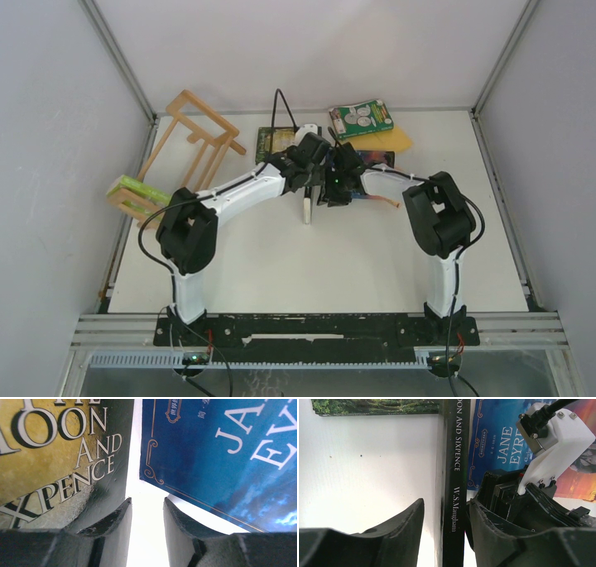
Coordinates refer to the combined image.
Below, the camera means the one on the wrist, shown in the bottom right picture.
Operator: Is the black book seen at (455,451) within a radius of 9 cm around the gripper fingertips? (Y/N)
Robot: Y
